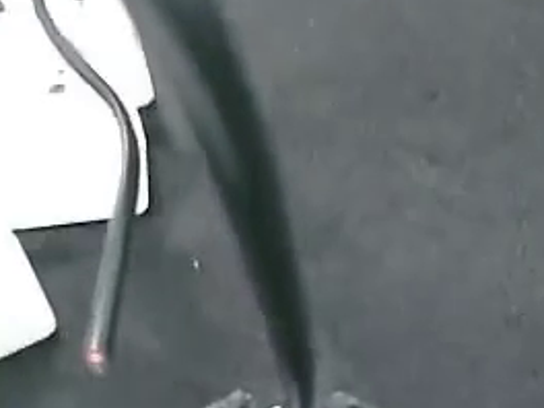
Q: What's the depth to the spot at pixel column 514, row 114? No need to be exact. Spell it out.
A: Two hundred fifty-seven millimetres.
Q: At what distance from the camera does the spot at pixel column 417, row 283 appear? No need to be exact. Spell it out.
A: Two hundred twenty-six millimetres.
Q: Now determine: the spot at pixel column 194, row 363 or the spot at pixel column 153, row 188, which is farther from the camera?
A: The spot at pixel column 153, row 188.
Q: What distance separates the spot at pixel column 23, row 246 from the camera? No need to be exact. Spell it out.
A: Two hundred forty-four millimetres.
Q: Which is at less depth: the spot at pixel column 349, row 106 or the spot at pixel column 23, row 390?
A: The spot at pixel column 23, row 390.
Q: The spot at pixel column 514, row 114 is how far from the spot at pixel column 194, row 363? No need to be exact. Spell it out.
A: One hundred twelve millimetres.
